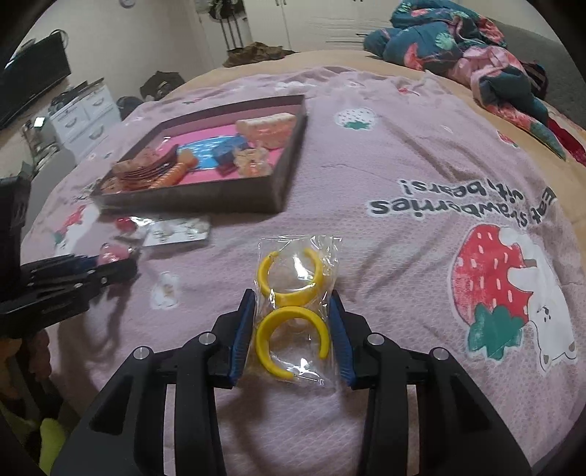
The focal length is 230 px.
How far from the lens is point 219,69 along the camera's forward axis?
1.111 metres

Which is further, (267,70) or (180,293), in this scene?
(267,70)

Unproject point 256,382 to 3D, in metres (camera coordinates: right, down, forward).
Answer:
(-0.019, 0.079, 0.106)

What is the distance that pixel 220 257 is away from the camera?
0.571 feet

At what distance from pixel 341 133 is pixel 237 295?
0.745ft

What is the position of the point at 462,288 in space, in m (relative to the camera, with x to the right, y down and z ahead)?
(0.117, 0.033, 0.118)

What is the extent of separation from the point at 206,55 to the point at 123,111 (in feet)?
6.788

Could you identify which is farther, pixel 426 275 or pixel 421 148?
pixel 421 148

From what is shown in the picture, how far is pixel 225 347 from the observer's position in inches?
2.86

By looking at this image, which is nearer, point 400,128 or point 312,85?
point 400,128

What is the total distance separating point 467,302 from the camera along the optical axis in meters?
0.112

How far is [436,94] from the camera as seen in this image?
35.4 centimetres

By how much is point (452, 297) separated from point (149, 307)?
0.740ft

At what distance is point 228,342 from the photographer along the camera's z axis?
0.246 ft

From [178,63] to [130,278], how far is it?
10.390 feet

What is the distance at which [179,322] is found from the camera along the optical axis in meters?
0.142

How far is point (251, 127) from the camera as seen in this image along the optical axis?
9.28 inches

